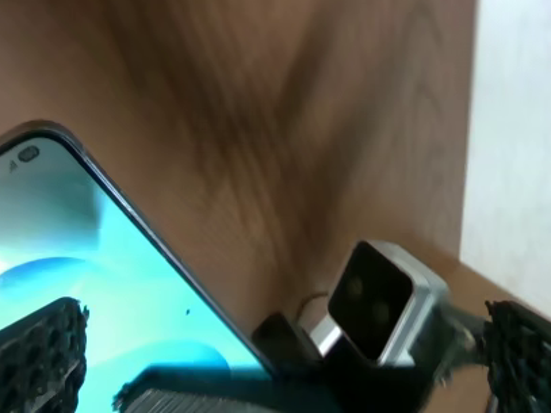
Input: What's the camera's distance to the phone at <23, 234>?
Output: 4.0 in
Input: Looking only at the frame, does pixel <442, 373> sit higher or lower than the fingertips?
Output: lower
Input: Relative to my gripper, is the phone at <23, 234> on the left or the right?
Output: left
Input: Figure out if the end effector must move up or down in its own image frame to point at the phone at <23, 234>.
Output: up
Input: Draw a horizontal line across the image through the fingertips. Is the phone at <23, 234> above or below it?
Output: above
